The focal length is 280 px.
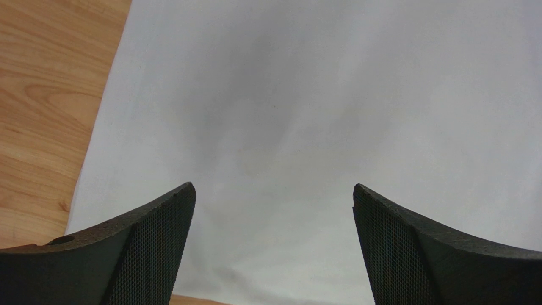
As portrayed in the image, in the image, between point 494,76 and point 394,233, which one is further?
point 494,76

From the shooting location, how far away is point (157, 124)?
19.6cm

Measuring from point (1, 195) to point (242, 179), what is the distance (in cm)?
17.1

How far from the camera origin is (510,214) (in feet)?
0.958

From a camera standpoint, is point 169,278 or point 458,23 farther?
point 458,23

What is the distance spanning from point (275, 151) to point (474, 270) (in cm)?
16.8

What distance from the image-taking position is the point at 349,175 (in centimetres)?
23.9

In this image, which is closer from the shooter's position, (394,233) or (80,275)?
(80,275)

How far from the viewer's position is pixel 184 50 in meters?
0.183

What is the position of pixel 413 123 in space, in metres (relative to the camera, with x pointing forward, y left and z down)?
(0.233, -0.119, -0.027)

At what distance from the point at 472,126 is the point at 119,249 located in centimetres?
28.4

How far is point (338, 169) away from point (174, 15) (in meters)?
0.168

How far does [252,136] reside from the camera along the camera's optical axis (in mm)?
212

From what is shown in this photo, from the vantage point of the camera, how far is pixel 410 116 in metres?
0.230

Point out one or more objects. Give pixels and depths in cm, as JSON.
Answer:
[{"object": "desk", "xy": [44, 95], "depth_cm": 17.7}]

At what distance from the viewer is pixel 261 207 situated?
234 millimetres

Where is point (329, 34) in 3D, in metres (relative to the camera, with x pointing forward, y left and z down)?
(0.197, -0.039, -0.087)

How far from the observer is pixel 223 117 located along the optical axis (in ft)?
0.666
